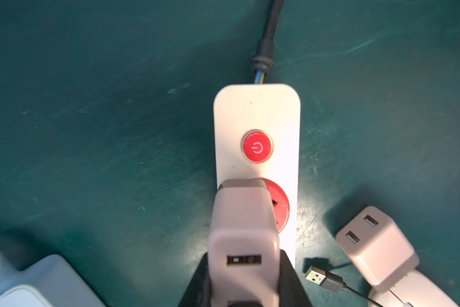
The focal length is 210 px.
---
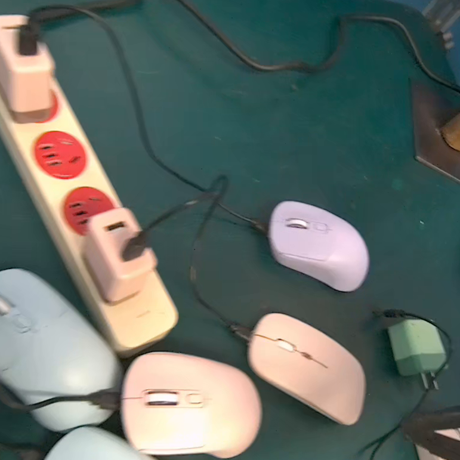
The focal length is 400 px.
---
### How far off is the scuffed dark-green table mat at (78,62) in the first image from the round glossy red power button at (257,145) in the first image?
11.2 centimetres.

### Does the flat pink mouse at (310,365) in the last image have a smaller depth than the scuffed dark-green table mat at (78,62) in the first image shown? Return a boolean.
False

